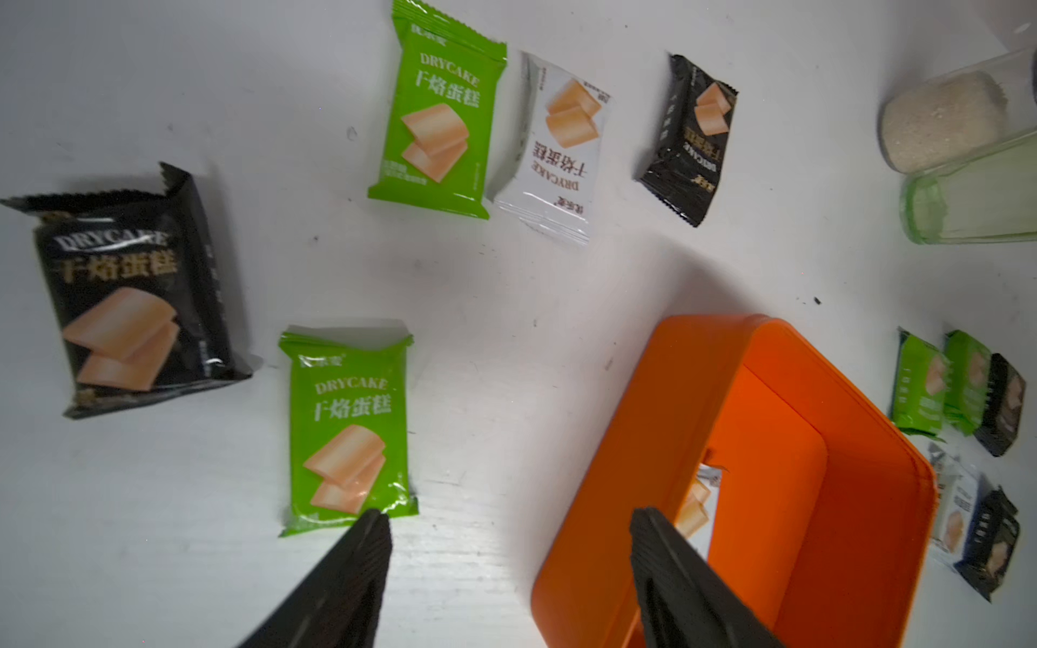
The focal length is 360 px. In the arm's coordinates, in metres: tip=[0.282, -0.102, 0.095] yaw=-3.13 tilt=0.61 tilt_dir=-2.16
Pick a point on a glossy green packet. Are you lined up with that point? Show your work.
Glossy green packet: at (920, 390)
Going straight down, the gripper lands at: (448, 435)
Gap right in the picture ~ 0.377 m
Gap up in the picture ~ 0.000 m
Picture right, in the arm's axes = (cos(yaw), sin(yaw)) = (cos(-3.13), sin(-3.13)) = (-1.000, -0.012)
Picture up, in the arm's axes = (-sin(yaw), cos(yaw)) = (0.012, -1.000)
Move = gap right * picture right + gap up * picture up = 0.377 * (-1.000, -0.012) + 0.000 * (0.012, -1.000) = (-0.377, -0.005) m
Goal = tip + move = (0.282, -0.102) + (-0.377, -0.005) = (-0.095, -0.107) m
Length of the move = sqrt((-0.377)**2 + (-0.005)**2) = 0.377 m
Lined up (within 0.02 m)? 0.377 >= 0.02, so no
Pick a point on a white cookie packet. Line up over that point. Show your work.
White cookie packet: at (549, 192)
Going straight down, the gripper lands at: (448, 435)
Gap right in the picture ~ 0.046 m
Gap up in the picture ~ 0.110 m
Picture right, in the arm's axes = (cos(yaw), sin(yaw)) = (cos(-3.13), sin(-3.13)) = (-1.000, -0.012)
Picture up, in the arm's axes = (-sin(yaw), cos(yaw)) = (0.012, -1.000)
Move = gap right * picture right + gap up * picture up = 0.046 * (-1.000, -0.012) + 0.110 * (0.012, -1.000) = (-0.045, -0.111) m
Goal = tip + move = (0.282, -0.102) + (-0.045, -0.111) = (0.237, -0.213) m
Length of the move = sqrt((-0.045)**2 + (-0.111)**2) = 0.120 m
Lined up already (within 0.02 m)? 0.120 >= 0.02, so no
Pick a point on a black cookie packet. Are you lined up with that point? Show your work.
Black cookie packet: at (124, 248)
Going straight down, the gripper lands at: (448, 435)
Gap right in the picture ~ -0.112 m
Gap up in the picture ~ 0.074 m
Picture right, in the arm's axes = (cos(yaw), sin(yaw)) = (cos(-3.13), sin(-3.13)) = (-1.000, -0.012)
Picture up, in the arm's axes = (-sin(yaw), cos(yaw)) = (0.012, -1.000)
Move = gap right * picture right + gap up * picture up = -0.112 * (-1.000, -0.012) + 0.074 * (0.012, -1.000) = (0.113, -0.073) m
Goal = tip + move = (0.282, -0.102) + (0.113, -0.073) = (0.395, -0.175) m
Length of the move = sqrt(0.113**2 + (-0.073)**2) = 0.135 m
Lined up (within 0.02 m)? 0.135 >= 0.02, so no
